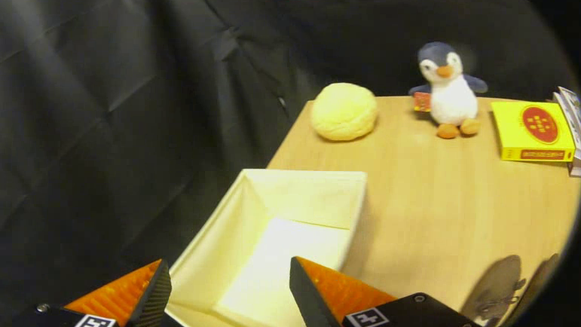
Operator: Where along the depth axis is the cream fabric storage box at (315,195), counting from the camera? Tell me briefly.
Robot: Looking through the camera, the cream fabric storage box at (315,195) is about 0.392 metres away.
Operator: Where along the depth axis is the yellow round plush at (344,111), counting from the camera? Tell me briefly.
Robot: Looking through the camera, the yellow round plush at (344,111) is about 0.565 metres away.
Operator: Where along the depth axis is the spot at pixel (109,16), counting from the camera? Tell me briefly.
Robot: Looking through the camera, the spot at pixel (109,16) is about 0.477 metres away.
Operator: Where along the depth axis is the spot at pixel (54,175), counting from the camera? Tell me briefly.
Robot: Looking through the camera, the spot at pixel (54,175) is about 0.409 metres away.
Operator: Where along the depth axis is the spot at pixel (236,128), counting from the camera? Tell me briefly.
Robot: Looking through the camera, the spot at pixel (236,128) is about 0.955 metres away.
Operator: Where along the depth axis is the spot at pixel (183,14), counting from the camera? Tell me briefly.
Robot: Looking through the camera, the spot at pixel (183,14) is about 0.674 metres away.
